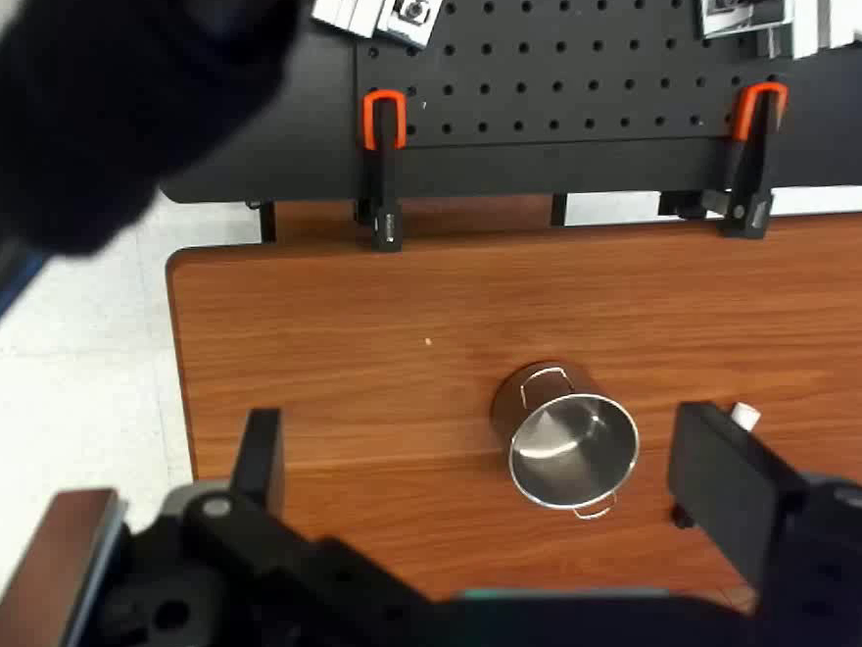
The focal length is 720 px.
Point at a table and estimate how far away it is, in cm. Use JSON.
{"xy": [364, 318], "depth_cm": 54.6}
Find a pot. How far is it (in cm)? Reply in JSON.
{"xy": [574, 455], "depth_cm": 59.1}
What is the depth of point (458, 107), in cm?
49.8
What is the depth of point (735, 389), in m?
0.600
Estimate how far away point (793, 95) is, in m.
0.513
